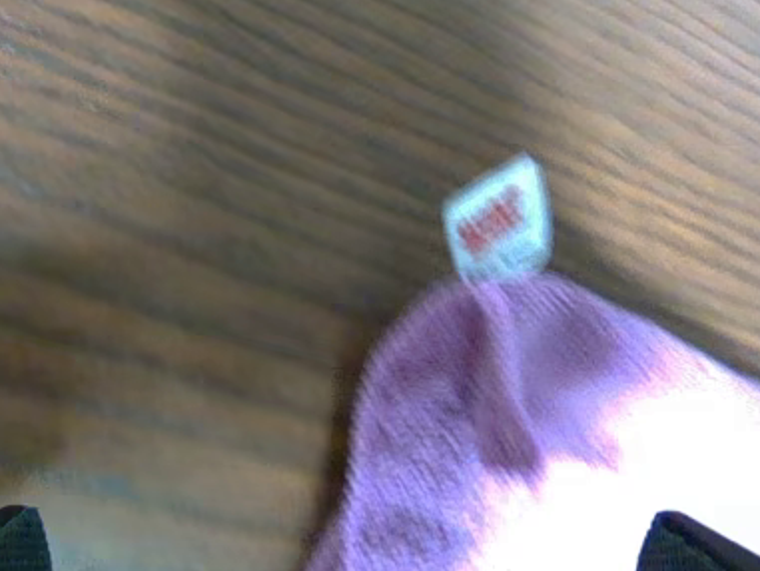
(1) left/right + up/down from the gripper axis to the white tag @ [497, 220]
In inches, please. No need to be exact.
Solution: 1 in to the right and 1 in up
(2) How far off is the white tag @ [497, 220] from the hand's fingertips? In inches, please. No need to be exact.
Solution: 3 in
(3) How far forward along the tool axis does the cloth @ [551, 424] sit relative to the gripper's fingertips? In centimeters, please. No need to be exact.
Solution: 5 cm
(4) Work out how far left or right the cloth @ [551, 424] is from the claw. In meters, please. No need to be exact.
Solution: 0.05 m to the right
